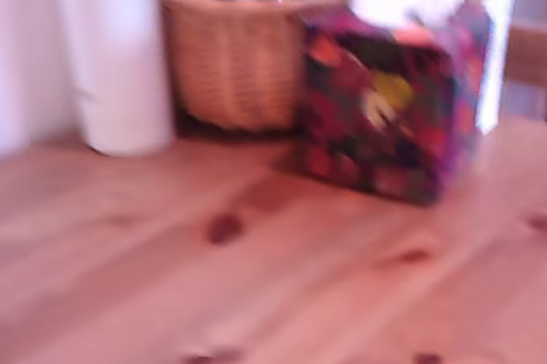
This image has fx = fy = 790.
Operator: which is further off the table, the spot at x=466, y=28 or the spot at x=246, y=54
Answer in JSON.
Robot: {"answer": "spot at x=466, y=28"}
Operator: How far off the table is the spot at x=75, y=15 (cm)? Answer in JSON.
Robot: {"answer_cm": 11.2}
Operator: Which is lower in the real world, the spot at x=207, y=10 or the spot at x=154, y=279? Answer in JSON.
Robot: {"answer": "spot at x=154, y=279"}
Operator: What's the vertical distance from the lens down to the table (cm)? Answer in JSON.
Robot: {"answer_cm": 29.8}
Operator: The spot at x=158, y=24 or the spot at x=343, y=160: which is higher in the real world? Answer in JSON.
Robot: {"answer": "spot at x=158, y=24"}
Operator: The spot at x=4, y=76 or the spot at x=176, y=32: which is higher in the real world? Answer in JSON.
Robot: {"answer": "spot at x=176, y=32"}
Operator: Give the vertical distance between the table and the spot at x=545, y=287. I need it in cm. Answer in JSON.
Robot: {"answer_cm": 0.0}
